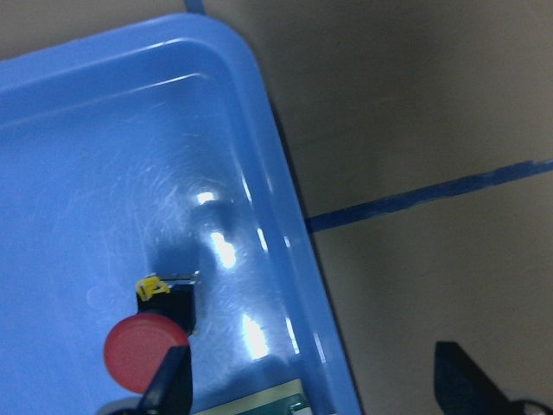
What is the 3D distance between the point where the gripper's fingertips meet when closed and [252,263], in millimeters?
97

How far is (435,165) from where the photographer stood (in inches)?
9.83

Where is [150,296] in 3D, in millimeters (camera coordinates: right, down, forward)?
(-68, 47, 213)

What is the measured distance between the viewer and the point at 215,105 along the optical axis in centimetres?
23.3

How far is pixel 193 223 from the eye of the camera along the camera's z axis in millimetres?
244

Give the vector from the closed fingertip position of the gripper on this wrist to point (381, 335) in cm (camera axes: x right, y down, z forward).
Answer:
(5.6, 2.7, 10.6)

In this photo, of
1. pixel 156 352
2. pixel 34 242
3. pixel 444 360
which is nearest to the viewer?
pixel 444 360

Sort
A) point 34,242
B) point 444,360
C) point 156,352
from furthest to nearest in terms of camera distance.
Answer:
point 34,242 → point 156,352 → point 444,360

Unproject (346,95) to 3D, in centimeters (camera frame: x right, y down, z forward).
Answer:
(4.0, -6.8, 23.9)

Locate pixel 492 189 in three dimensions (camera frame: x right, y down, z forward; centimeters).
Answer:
(13.5, -1.2, 25.4)

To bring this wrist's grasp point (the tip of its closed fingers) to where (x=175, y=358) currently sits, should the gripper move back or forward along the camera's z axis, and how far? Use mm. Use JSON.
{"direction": "back", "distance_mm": 25}

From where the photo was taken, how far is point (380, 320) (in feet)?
0.867

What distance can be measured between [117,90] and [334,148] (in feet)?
0.426

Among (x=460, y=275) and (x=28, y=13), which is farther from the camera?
(x=460, y=275)

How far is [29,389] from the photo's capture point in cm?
25.5

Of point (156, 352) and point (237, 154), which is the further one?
point (237, 154)

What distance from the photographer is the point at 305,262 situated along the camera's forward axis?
0.736 feet

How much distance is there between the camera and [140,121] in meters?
0.233

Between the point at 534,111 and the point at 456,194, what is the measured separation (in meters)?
0.069

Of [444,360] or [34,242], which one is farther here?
[34,242]

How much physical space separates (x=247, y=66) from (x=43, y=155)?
5.14 inches

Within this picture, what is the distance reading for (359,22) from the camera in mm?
233

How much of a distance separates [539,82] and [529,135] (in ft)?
0.106

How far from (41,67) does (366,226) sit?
0.199 metres

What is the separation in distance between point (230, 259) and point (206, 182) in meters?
0.050

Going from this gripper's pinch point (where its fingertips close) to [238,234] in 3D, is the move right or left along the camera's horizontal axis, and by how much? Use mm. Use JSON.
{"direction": "left", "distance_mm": 37}

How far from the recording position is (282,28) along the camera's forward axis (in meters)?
0.231
